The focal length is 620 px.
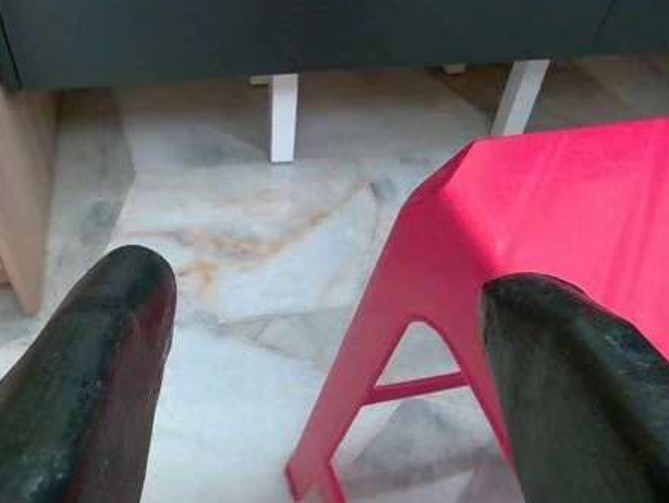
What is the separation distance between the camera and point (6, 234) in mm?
663

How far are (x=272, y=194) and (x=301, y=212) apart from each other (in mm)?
60

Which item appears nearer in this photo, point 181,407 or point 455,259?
point 455,259

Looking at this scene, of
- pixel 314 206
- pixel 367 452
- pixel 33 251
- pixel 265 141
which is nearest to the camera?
pixel 367 452

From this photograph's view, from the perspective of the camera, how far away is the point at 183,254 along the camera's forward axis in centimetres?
86.2

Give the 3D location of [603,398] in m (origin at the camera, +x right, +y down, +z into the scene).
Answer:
(0.030, 0.016, 0.071)

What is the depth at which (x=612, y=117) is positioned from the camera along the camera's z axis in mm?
1223

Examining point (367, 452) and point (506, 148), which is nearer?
point (506, 148)

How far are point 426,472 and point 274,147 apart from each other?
0.558m

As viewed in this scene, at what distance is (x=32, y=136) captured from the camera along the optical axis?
0.824 meters

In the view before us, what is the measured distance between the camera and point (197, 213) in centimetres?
92.4

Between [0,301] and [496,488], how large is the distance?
2.131 feet

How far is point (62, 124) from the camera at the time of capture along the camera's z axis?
3.414 ft

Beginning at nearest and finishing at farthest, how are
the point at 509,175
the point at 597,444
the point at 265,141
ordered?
the point at 597,444, the point at 509,175, the point at 265,141

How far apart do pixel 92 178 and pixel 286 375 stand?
47.2 cm

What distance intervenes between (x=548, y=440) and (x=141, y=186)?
0.941 metres

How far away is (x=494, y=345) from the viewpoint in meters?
0.102

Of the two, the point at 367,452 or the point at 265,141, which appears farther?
the point at 265,141

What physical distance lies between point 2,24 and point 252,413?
524 millimetres

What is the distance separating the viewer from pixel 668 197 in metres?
0.322

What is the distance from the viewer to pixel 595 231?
0.297 meters

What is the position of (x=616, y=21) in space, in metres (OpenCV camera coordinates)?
(0.388, -0.318, 0.885)

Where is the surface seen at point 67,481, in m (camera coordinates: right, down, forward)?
(-0.025, 0.021, 0.054)
